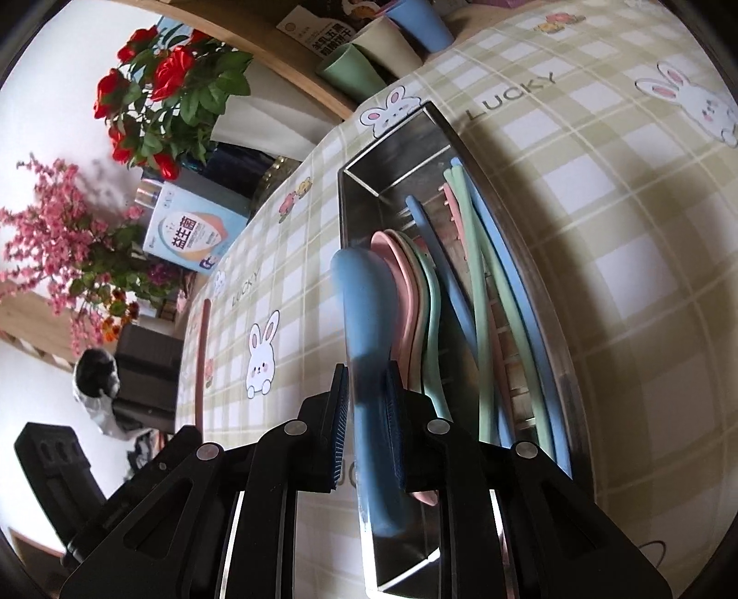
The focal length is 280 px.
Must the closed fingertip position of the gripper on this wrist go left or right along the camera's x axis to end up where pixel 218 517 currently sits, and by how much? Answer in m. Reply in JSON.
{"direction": "left", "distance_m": 0.038}

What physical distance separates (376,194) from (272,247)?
193 millimetres

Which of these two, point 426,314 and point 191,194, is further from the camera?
point 191,194

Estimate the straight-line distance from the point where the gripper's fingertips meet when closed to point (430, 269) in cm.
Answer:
6.7

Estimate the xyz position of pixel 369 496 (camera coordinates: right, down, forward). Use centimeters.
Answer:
(0.2, 7.6, 9.5)

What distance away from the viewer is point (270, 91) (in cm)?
30.8

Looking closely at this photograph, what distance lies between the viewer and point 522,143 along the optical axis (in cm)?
14.5

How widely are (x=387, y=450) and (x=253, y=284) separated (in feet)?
1.10

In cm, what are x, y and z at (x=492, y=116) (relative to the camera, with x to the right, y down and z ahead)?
(10.0, -14.7, 16.9)

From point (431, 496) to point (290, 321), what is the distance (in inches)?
8.07

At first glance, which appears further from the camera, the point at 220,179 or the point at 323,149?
the point at 220,179

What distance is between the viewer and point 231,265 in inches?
20.00

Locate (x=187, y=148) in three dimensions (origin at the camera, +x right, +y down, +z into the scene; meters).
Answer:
(-0.282, -0.252, 0.339)

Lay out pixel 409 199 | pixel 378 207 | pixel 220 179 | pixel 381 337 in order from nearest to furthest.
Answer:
pixel 381 337, pixel 409 199, pixel 378 207, pixel 220 179

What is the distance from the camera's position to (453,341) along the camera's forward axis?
146 mm

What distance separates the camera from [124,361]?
0.66 metres

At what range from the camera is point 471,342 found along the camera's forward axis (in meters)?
0.13

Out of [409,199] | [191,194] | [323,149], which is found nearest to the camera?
[409,199]

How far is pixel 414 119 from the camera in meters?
0.17

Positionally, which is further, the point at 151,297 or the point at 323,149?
the point at 151,297

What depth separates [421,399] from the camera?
96mm

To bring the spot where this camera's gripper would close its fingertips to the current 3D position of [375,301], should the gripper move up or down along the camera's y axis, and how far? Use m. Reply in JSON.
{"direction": "up", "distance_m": 0.039}

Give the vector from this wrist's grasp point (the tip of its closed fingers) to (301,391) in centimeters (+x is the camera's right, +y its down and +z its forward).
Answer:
(-5.3, 3.4, 9.7)

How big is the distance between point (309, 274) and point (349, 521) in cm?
21.9

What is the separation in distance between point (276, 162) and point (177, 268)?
2.164 feet

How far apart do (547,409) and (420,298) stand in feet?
0.27

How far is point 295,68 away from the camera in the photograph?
26.9 centimetres
